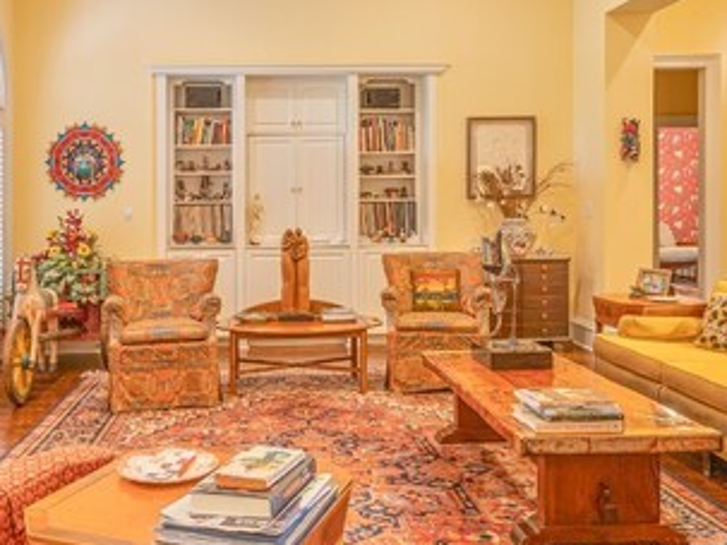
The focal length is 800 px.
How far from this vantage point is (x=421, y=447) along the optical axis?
419 centimetres

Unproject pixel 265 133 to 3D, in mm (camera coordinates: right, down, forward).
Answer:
(-914, -1273, 7293)

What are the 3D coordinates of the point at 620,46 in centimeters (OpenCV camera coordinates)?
(208, -185, 684)

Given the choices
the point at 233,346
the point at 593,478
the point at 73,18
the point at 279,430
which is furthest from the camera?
the point at 73,18

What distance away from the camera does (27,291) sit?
5.02 metres

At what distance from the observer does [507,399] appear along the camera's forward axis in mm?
3390

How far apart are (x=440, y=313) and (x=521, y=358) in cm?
183

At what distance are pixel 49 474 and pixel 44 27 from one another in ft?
19.8

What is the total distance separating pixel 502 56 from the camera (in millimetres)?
7376

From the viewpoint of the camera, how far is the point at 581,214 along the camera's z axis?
7333 mm

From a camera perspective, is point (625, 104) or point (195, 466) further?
point (625, 104)

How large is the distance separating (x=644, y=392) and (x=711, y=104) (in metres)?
4.02

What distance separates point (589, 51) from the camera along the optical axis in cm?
713

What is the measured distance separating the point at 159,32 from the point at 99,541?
6.29 meters

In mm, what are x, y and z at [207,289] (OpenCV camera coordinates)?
(-1113, 117, 5600)

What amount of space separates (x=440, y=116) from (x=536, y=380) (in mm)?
4063

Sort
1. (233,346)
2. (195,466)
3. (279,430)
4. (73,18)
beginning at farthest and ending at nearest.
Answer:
(73,18), (233,346), (279,430), (195,466)

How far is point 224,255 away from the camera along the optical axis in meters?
7.18

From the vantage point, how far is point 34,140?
22.3ft

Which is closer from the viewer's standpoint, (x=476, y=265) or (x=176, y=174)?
(x=476, y=265)

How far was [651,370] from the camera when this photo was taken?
14.4ft

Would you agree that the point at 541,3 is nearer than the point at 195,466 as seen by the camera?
No

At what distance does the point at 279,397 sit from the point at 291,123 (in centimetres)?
303
